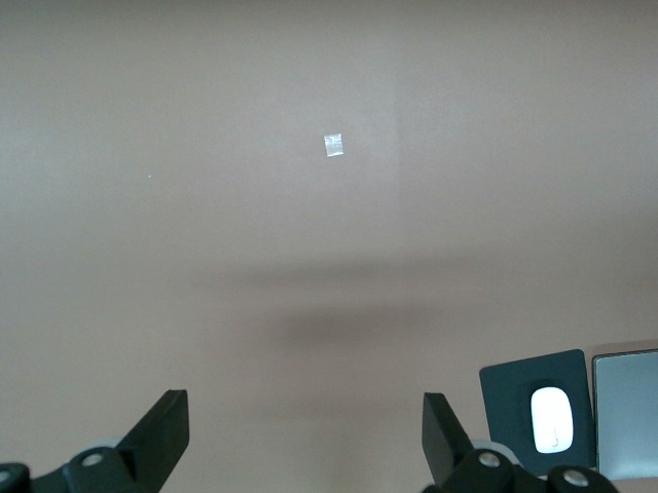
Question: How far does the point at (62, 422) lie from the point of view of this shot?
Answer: approx. 669 mm

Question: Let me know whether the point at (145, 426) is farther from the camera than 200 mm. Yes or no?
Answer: no

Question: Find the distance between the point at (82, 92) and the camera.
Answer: approx. 579 mm

